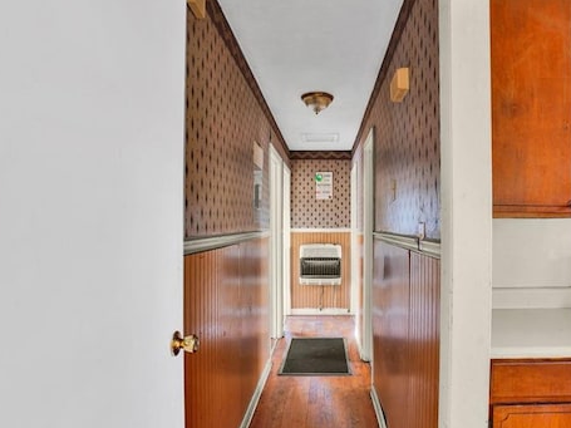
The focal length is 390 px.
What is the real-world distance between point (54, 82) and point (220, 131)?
4.35ft

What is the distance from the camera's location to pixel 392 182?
2.15 metres

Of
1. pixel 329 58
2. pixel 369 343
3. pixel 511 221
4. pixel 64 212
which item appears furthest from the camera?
pixel 369 343

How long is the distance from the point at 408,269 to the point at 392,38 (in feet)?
3.77

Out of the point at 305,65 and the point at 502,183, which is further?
the point at 305,65

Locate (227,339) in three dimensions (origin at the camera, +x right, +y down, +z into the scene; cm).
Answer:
(-28, 61, 193)

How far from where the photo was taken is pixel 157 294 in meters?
0.92

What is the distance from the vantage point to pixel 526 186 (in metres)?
1.36

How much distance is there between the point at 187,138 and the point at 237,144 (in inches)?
34.0

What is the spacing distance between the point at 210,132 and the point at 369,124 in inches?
66.1

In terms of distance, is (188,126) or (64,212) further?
(188,126)

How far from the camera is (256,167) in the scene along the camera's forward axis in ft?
9.39

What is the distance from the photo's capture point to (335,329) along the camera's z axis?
174 inches

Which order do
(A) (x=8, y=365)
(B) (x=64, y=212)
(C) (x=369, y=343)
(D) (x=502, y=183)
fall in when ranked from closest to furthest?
(A) (x=8, y=365) → (B) (x=64, y=212) → (D) (x=502, y=183) → (C) (x=369, y=343)

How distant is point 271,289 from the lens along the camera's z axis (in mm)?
3763

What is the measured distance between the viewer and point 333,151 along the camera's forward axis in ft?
16.6

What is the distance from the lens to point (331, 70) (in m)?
2.44

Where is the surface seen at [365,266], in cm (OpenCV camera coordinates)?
(71, 46, 337)

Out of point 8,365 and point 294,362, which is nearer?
point 8,365

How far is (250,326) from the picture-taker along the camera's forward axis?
2522 mm

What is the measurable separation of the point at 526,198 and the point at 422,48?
0.67 metres

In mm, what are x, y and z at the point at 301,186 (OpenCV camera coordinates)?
(231, -362, 5198)

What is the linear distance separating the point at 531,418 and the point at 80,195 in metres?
1.33
